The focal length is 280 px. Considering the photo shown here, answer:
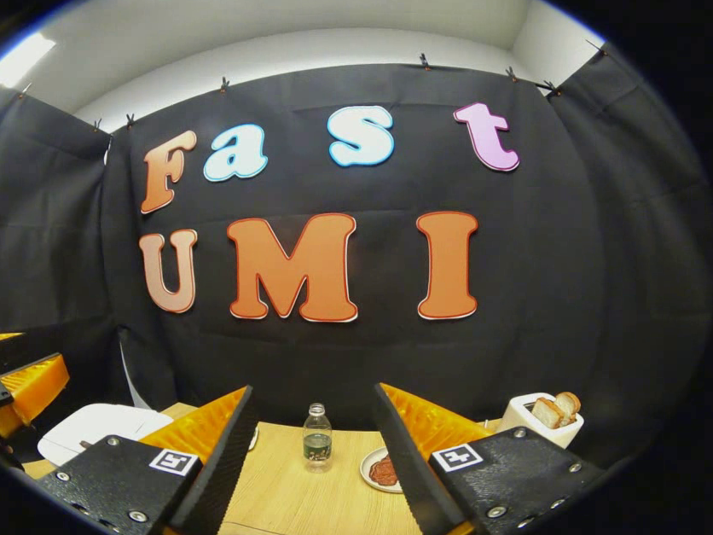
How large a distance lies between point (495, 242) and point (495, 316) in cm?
22.3

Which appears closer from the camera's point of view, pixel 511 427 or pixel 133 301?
pixel 511 427

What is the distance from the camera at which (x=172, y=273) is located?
28.28 inches

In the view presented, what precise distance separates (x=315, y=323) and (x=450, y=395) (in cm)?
45.0

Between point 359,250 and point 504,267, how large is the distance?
0.40 metres

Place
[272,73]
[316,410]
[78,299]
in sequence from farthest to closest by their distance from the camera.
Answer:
1. [272,73]
2. [78,299]
3. [316,410]

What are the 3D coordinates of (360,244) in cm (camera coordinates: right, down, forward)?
(1.1, -6.6, 68.8)

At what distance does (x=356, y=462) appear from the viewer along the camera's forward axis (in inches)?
19.14

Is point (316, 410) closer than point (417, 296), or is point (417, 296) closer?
point (316, 410)

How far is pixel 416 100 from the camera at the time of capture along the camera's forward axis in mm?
706

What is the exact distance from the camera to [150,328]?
0.71m

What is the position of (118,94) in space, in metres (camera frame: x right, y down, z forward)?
(-0.973, -0.878, 0.584)

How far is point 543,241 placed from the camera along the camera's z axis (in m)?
0.67

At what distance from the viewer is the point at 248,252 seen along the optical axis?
0.70 metres

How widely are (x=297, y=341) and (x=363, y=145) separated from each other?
640 mm

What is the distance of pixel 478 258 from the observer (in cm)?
67.6

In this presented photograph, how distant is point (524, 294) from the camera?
661 millimetres
